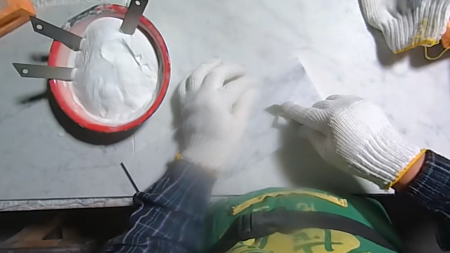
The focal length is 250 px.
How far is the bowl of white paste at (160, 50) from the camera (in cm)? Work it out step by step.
Opposite edges: (108, 3), (108, 133)
Actual size ≈ 18.6 cm
Size in the image = 133 - 3 = 130 px
Distance = focal length × actual size / size in the image = 250 × 18.6 / 130 = 35.8 cm
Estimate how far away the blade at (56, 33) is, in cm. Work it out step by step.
Opposite edges: (31, 23), (80, 45)
Actual size ≈ 7.2 cm
Size in the image = √((80 - 31)² + (45 - 23)²) = 54 px
Distance = focal length × actual size / size in the image = 250 × 7.2 / 54 = 33.3 cm
